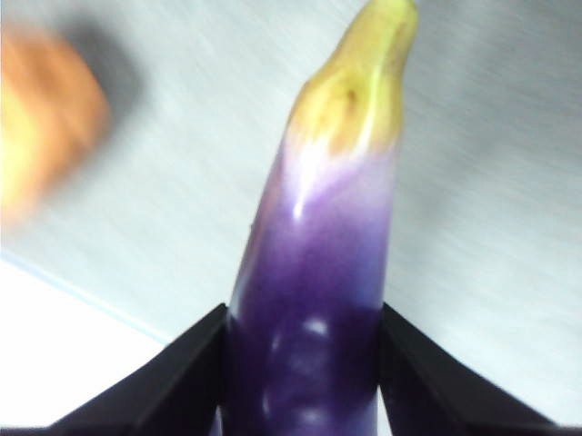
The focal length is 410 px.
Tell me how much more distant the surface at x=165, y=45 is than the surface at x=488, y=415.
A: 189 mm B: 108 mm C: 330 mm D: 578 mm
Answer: B
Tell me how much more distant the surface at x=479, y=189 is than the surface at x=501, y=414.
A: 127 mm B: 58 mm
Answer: A
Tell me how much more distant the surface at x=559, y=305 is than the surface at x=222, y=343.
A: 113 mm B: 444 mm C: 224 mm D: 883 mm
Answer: A
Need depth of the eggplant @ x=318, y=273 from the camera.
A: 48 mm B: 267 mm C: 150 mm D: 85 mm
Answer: D
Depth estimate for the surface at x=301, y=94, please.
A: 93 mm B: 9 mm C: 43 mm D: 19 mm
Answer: A
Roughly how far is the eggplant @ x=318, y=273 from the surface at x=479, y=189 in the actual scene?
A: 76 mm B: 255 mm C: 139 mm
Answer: C
